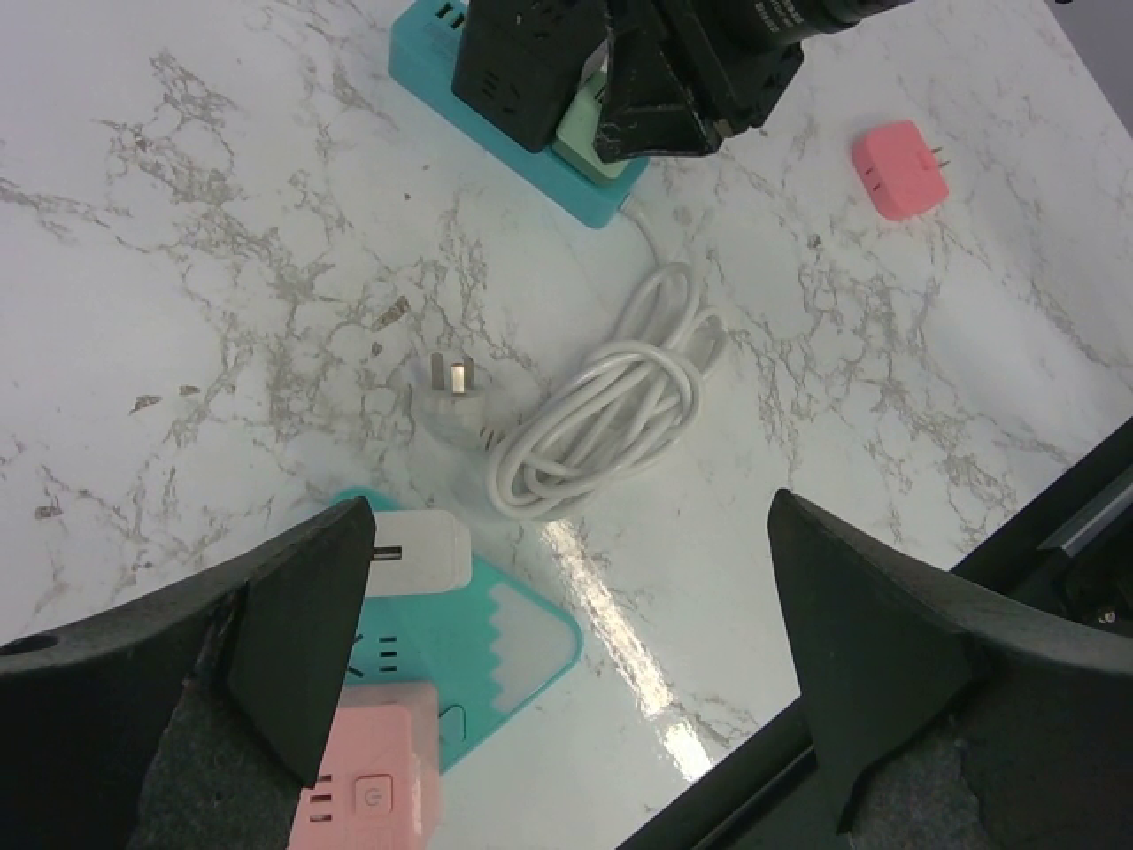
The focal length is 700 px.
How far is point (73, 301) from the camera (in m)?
0.33
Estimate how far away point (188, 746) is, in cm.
7.9
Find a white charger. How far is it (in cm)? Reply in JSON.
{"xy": [422, 551], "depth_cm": 26.2}
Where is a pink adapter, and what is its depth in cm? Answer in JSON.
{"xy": [372, 780], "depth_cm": 24.0}
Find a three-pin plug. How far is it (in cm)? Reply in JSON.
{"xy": [452, 378], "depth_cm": 35.2}
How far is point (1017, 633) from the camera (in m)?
0.08
